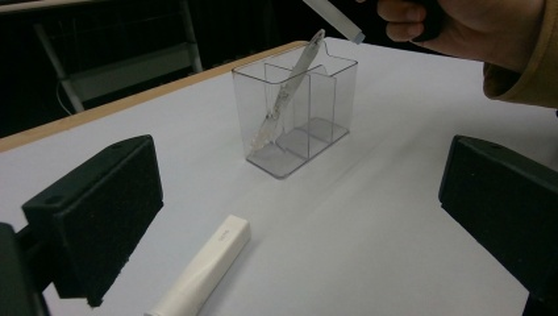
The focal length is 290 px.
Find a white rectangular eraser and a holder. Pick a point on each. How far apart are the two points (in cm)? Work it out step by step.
White rectangular eraser: at (180, 303), depth ≈ 17.0 cm
Holder: at (316, 115), depth ≈ 28.5 cm
Gap in the image plane ≈ 16.2 cm
Depth gap = 28.5 - 17.0 = 11.5 cm
Straight-line distance = √(gap in the image plane² + depth gap²) = √(16.2² + 11.5²) = 19.9 cm
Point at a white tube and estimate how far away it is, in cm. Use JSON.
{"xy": [336, 21], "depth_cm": 25.0}
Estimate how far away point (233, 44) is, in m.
2.011
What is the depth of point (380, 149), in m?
0.324
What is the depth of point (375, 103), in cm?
41.8
